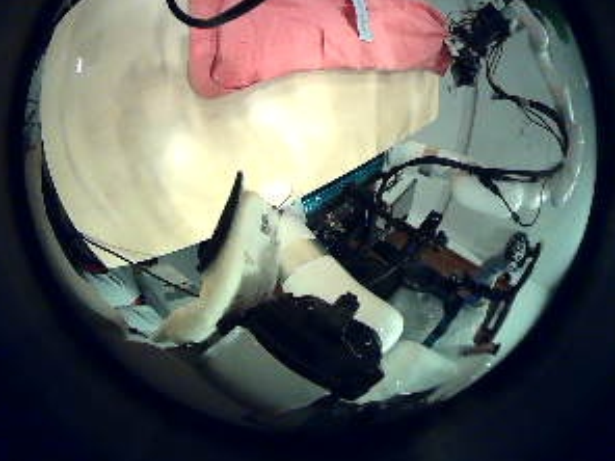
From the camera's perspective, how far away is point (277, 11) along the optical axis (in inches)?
2.00

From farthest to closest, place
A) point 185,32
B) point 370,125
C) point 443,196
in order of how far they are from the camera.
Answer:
point 443,196, point 370,125, point 185,32

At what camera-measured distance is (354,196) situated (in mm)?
443

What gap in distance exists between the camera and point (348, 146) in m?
0.283

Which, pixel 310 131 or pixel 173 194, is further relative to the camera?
pixel 310 131

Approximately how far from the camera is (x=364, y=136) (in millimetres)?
288

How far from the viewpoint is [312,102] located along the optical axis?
18.4cm

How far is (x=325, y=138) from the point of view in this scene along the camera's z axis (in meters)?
0.242

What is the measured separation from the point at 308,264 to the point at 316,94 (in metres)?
0.260

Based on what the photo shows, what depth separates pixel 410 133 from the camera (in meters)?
0.392

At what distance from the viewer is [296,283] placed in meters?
0.241

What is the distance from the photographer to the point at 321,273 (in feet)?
0.772

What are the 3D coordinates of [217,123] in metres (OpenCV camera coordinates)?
(-0.118, -0.119, 0.148)

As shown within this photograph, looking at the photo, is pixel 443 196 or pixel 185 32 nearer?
pixel 185 32

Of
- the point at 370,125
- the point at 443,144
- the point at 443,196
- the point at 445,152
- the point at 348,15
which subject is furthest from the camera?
the point at 443,196

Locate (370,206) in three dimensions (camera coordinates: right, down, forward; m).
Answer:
(0.168, -0.053, 0.412)

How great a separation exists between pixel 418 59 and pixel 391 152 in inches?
11.97

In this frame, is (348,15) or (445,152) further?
(445,152)

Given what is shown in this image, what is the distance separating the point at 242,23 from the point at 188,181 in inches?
8.35

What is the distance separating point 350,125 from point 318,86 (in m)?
0.109

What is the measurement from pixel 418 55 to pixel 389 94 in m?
0.129

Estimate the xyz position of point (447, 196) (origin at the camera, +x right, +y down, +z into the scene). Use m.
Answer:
(1.201, -0.137, 1.092)

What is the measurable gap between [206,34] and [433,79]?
2.399ft
